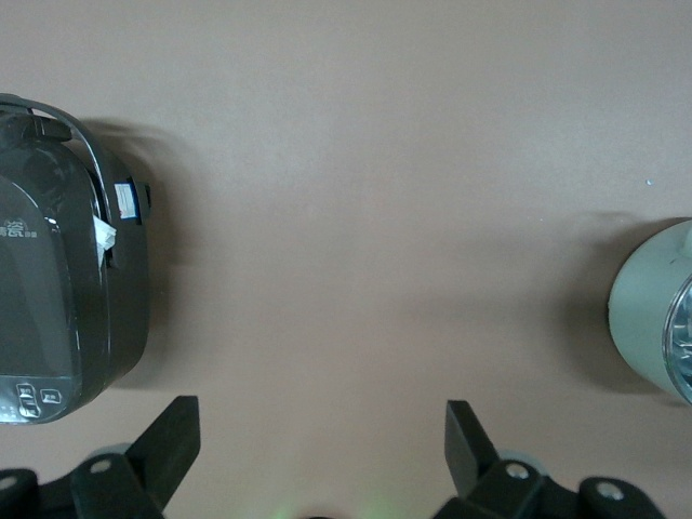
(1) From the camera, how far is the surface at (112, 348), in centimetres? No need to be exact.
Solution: 52
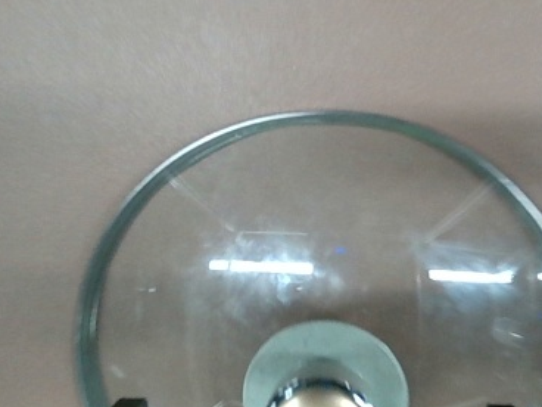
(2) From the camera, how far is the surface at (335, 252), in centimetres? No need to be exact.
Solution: 26
